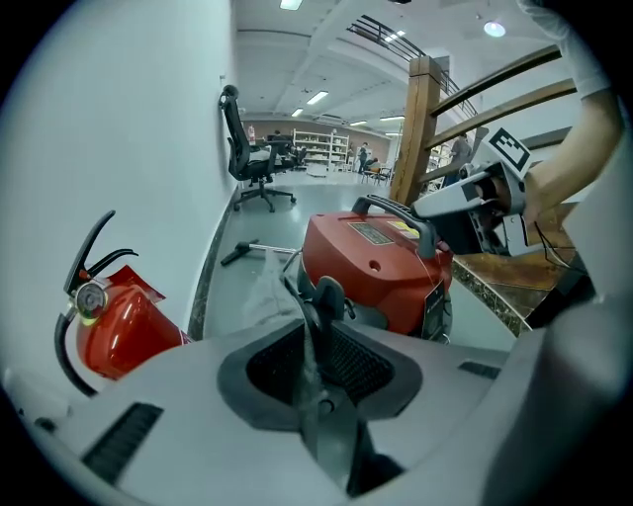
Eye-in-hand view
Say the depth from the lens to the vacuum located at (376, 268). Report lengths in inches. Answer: 5.4 in.
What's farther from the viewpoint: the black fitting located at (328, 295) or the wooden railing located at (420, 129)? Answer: The wooden railing.
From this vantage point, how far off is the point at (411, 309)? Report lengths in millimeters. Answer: 125 mm.
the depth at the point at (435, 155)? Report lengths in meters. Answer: 3.380 m.
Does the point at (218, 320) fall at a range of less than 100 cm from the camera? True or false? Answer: True.
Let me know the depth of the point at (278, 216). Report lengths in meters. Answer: 1.281 m.
